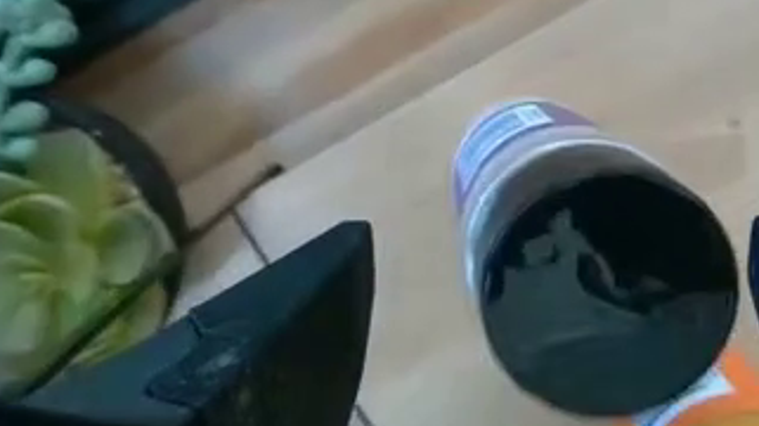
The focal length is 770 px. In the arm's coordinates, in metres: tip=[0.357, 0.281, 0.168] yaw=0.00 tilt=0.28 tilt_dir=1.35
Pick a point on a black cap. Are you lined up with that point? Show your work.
Black cap: at (604, 275)
Spot straight below the gripper: (541, 227)
Error right in the picture ≈ 0.010 m
Error up in the picture ≈ -0.008 m
Picture right, in the arm's axes = (cos(yaw), sin(yaw)) = (cos(0.00), sin(0.00)) = (1.000, 0.000)
Picture up, in the arm's axes = (-sin(yaw), cos(yaw)) = (0.000, 1.000)
Move = error right × picture right + error up × picture up = 0.010 × (1.000, 0.000) + (-0.008) × (0.000, 1.000) = (0.010, -0.008) m
Target = tip + move = (0.357, 0.281) + (0.010, -0.008) = (0.367, 0.273) m
Distance to move = √(0.010² + (-0.008)²) = 0.013 m
Lined up (within 0.02 m)? 0.013 < 0.02, so yes
